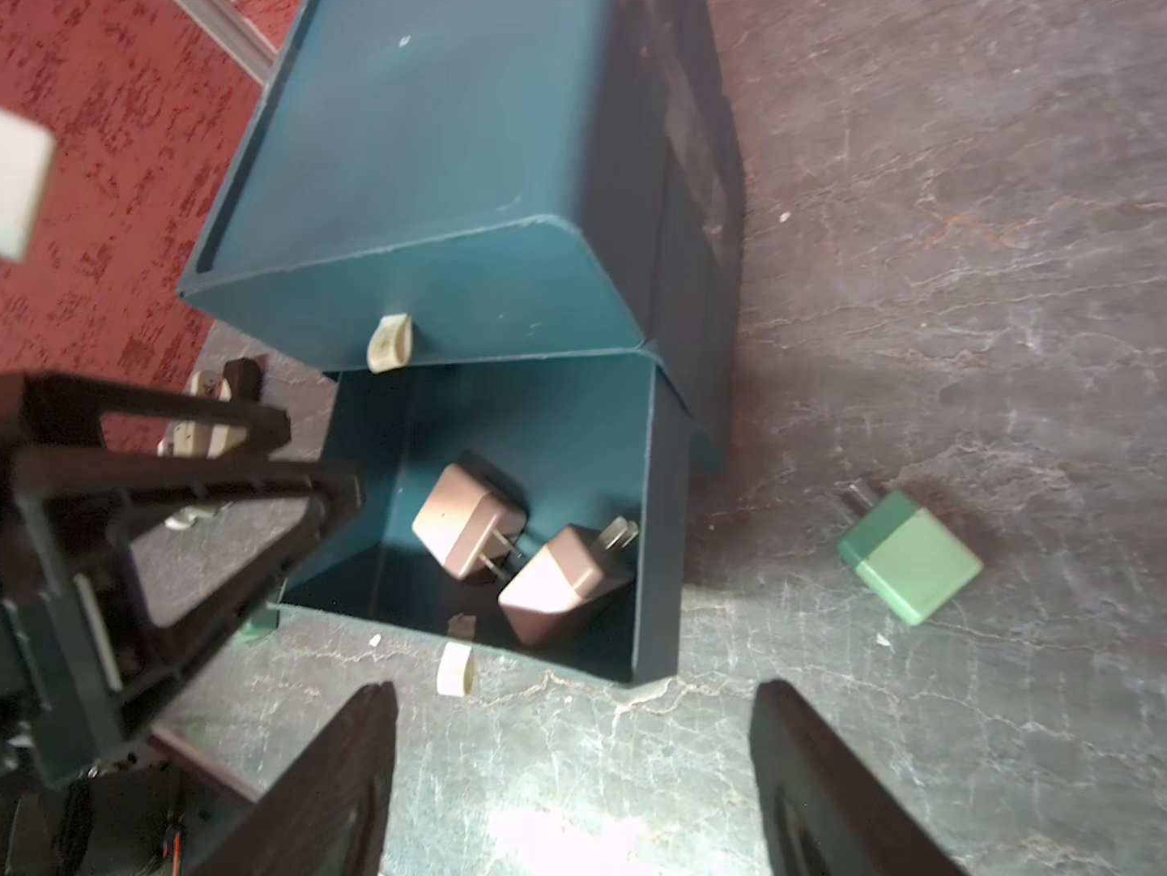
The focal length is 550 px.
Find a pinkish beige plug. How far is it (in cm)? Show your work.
Location: (469, 525)
Edges: (426, 500), (506, 556)
Span in pixels = sqrt((506 - 426)**2 + (556 - 500)**2) = 98 px
True span ~ 5.0 cm
Distance from the camera = focal length * true span / span in pixels = 550 * 5.0 / 98 = 28.1 cm
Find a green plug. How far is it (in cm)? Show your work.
Location: (900, 549)
Edges: (865, 581), (932, 514)
Span in pixels = sqrt((932 - 865)**2 + (581 - 514)**2) = 95 px
True span ~ 4.2 cm
Distance from the camera = focal length * true span / span in pixels = 550 * 4.2 / 95 = 24.3 cm
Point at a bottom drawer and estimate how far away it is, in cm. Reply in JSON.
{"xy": [582, 427], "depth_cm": 28.8}
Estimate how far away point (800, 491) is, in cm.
30.4
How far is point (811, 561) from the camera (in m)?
0.29
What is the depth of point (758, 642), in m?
0.29
